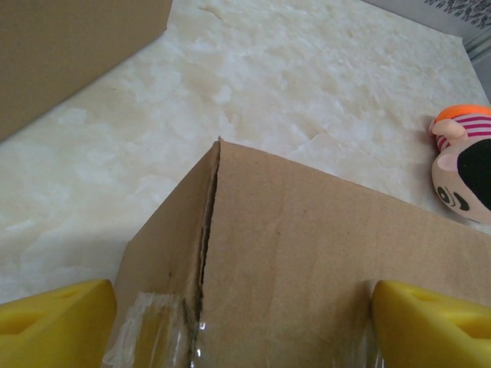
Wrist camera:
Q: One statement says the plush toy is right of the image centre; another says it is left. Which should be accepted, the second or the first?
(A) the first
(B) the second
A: A
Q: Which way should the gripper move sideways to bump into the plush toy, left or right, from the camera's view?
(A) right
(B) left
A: A
